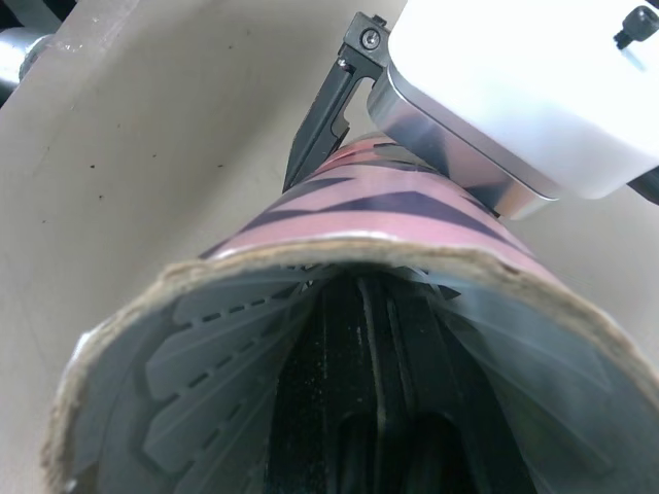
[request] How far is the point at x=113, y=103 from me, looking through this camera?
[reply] 19.0 cm.
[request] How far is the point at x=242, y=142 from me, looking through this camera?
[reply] 19.2 cm.
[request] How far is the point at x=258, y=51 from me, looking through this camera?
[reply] 20.4 cm.
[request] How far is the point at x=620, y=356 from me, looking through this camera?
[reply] 4.6 cm.
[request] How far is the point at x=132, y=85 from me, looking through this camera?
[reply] 19.3 cm.
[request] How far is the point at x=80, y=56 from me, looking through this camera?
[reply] 19.4 cm.
